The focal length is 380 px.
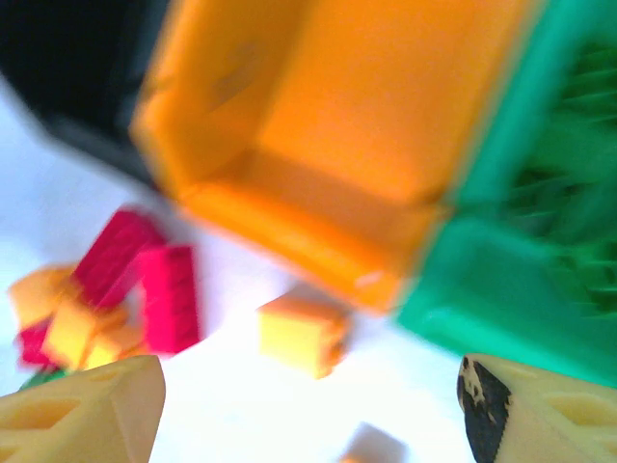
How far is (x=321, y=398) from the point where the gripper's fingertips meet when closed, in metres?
0.139

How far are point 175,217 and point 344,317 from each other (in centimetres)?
12.6

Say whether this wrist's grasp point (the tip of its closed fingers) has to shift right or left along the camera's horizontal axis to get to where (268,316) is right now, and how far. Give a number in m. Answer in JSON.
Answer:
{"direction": "left", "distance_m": 0.019}

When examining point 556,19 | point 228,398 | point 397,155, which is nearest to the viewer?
point 556,19

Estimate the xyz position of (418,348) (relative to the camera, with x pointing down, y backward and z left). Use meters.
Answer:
(0.061, -0.197, -0.060)

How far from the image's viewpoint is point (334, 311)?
0.207 m

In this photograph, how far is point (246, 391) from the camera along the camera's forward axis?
0.235 meters

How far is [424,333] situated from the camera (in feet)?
0.516

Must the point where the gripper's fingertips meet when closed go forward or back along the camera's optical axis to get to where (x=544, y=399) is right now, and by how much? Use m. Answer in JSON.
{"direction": "back", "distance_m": 0.026}

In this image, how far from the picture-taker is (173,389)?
0.255 metres

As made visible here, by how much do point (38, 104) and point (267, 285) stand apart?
175 mm

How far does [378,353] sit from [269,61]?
167 mm

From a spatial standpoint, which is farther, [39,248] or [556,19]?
[39,248]

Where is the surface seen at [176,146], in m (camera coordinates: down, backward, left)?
(-0.038, -0.168, 0.056)

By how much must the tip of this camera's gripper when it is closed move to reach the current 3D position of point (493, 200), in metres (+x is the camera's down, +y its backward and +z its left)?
(-0.045, -0.025, -0.058)

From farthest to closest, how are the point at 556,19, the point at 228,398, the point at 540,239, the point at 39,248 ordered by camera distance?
the point at 39,248
the point at 228,398
the point at 540,239
the point at 556,19

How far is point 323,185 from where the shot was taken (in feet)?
0.678

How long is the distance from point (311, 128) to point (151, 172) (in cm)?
8.8

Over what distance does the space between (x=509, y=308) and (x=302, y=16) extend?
0.185 m

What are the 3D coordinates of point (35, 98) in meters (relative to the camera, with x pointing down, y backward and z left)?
(-0.079, -0.222, 0.159)

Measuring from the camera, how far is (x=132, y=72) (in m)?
0.252

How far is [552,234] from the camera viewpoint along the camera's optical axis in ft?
0.541

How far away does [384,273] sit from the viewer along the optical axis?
14.3 centimetres

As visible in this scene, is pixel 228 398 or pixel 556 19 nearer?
pixel 556 19

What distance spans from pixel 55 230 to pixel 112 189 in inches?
2.60

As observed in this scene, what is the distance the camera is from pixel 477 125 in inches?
4.39

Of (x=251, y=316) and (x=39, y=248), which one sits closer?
(x=251, y=316)
